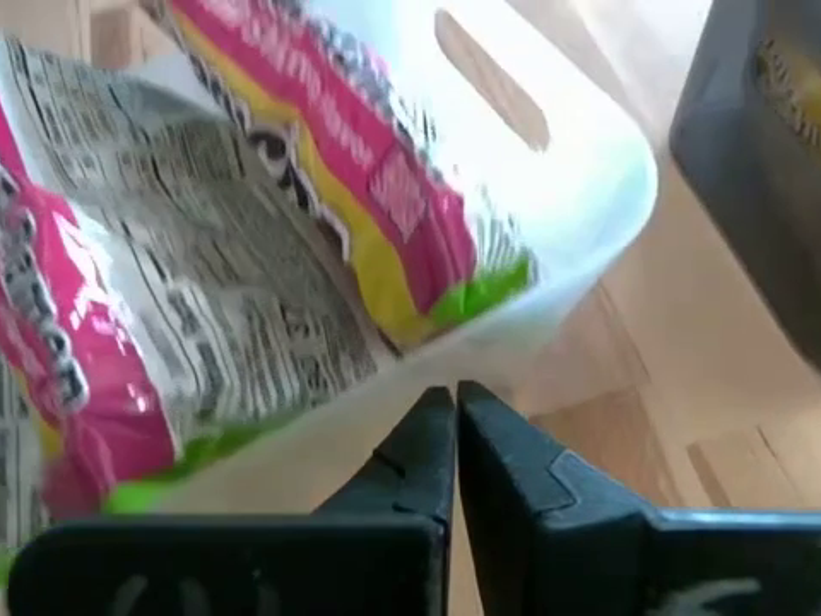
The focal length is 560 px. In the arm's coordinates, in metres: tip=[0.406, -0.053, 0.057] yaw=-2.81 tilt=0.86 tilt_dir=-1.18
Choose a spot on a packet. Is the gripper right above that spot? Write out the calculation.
Packet: at (348, 142)
Where the gripper would land: (453, 476)
Gap right in the picture: about -0.023 m
Gap up in the picture: about 0.059 m
Picture right, in the arm's axes = (cos(yaw), sin(yaw)) = (cos(-2.81), sin(-2.81)) = (-0.946, -0.326)
Picture up, in the arm's axes = (-sin(yaw), cos(yaw)) = (0.326, -0.946)
Move = gap right * picture right + gap up * picture up = -0.023 * (-0.946, -0.326) + 0.059 * (0.326, -0.946) = (0.041, -0.048) m
Goal = tip + move = (0.406, -0.053) + (0.041, -0.048) = (0.447, -0.101) m
Length of the move = sqrt(0.041^2 + (-0.048)^2) = 0.063 m
Lined up (within 0.02 m)? 0.063 >= 0.02, so no
